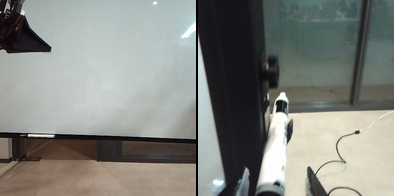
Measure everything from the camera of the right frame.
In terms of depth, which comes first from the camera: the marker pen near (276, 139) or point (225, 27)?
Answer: Point (225, 27) is closer to the camera.
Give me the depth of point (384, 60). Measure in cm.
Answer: Its depth is about 178 centimetres.
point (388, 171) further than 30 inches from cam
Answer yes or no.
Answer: yes
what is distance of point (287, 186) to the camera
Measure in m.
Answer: It's roughly 1.10 metres from the lens.
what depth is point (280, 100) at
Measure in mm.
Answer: 181 millimetres from the camera.
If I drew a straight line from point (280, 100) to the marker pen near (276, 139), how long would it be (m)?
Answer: Just about 0.06 metres.
